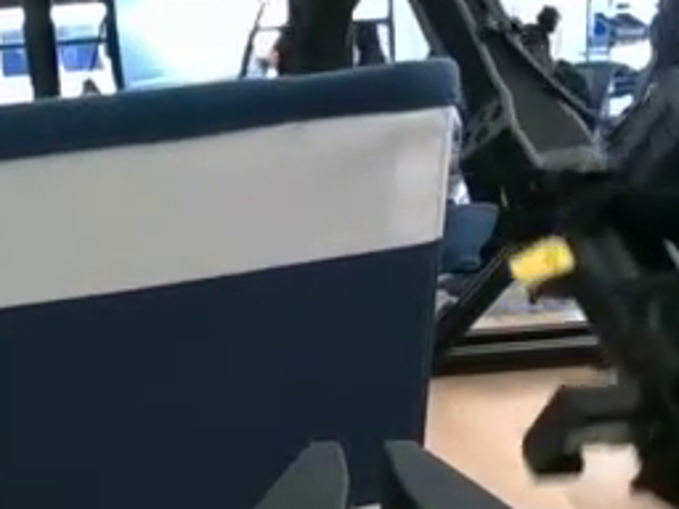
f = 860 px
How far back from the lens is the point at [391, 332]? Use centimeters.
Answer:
19.5 centimeters
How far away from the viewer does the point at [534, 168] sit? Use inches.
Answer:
18.6 inches
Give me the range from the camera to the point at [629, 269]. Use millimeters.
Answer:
437 millimeters
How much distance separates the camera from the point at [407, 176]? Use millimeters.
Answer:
189 millimeters
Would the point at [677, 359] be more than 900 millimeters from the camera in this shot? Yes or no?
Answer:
no
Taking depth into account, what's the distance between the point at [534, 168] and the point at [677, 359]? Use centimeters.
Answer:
12.9 centimeters
